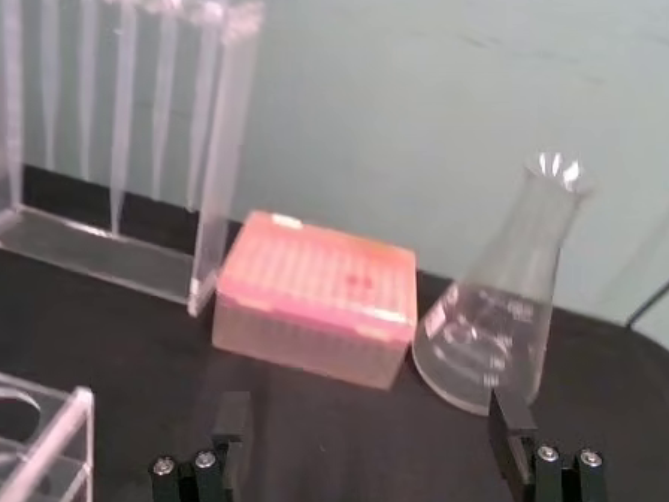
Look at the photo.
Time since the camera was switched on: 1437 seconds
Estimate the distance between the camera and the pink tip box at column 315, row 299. Depth: 33.2 centimetres.
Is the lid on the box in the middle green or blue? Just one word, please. Pink
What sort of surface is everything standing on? Everything is standing on a dark, nearly black tabletop in front of a pale wall.
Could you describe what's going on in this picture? Some lab equipment is laid out on a dark table: a clear stand holding slender tapered tubes, a pinkish lidded box and a clear glass conical flask. Part of another clear plastic item shows at the lower left, and two dark gripper fingers reach in from the bottom edge.
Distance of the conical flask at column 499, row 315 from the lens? Depth: 33.5 centimetres.
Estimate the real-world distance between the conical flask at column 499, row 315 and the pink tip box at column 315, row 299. Looks like 10.4 centimetres.
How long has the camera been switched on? 1437 seconds
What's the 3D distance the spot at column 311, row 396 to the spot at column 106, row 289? It's about 14.9 centimetres.
